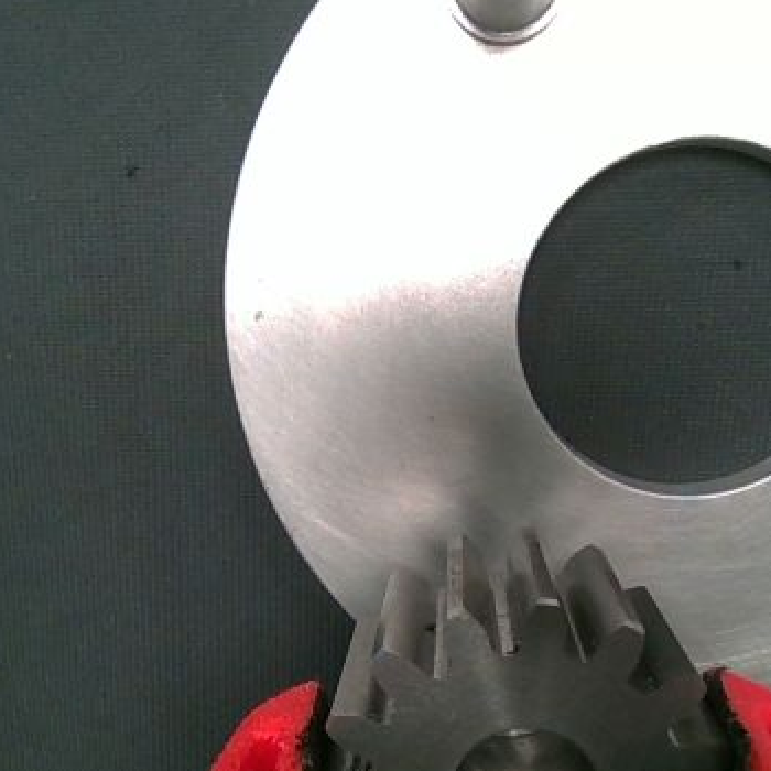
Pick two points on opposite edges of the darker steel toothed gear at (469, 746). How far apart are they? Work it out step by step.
True size ≈ 3.9 cm
Opposite edges: (332, 737), (723, 763)
Size in pixels = √((723 − 332)² + (763 − 737)²) = 392 px
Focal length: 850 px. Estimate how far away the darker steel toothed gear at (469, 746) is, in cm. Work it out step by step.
Depth = focal length × true size / size in pixels = 850 × 3.9 / 392 = 8.5 cm
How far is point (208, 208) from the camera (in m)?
0.129
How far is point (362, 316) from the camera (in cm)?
12.7
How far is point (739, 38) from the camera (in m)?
0.114
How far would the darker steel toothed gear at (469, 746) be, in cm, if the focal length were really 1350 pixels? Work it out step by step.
Depth = focal length × true size / size in pixels = 1350 × 3.9 / 392 = 13.4 cm
